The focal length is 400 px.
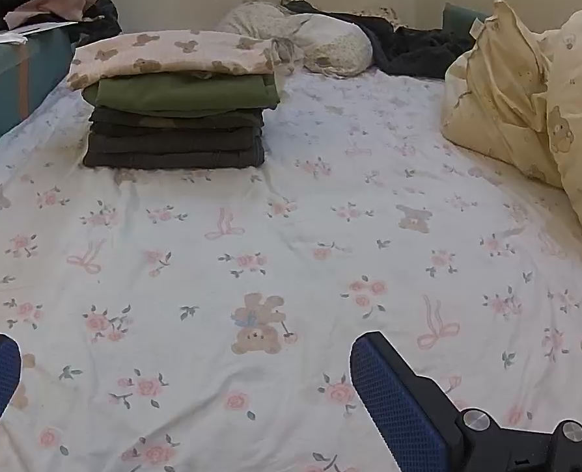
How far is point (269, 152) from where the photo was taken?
63.8 centimetres

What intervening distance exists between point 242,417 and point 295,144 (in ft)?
1.568

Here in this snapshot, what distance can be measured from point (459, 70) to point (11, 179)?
0.947 m

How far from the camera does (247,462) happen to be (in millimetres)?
257

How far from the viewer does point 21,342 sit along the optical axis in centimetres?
30.6

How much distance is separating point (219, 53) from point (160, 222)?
27.2 cm

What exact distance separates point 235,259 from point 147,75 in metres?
0.309

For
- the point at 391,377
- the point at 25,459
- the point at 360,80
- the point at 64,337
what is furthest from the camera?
the point at 360,80

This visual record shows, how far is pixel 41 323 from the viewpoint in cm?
33.0

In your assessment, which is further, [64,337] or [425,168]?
[425,168]

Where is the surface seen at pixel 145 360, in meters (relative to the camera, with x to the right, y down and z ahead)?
(-0.121, 0.109, 0.319)

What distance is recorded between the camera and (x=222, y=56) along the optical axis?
21.55 inches

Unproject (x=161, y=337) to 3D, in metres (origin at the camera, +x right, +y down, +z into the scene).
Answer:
(-0.113, 0.093, 0.341)

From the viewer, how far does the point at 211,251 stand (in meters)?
0.443

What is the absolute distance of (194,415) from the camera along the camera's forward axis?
0.283 metres

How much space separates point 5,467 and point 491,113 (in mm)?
800

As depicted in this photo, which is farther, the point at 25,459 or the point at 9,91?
the point at 9,91

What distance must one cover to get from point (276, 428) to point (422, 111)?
77.7 centimetres

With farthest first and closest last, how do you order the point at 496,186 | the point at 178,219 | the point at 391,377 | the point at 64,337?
the point at 496,186, the point at 178,219, the point at 64,337, the point at 391,377

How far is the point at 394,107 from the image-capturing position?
86.0 centimetres

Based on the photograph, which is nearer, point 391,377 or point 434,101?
point 391,377

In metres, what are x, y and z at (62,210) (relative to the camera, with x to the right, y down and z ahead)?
(-0.305, -0.034, 0.478)

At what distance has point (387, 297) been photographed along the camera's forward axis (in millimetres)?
396
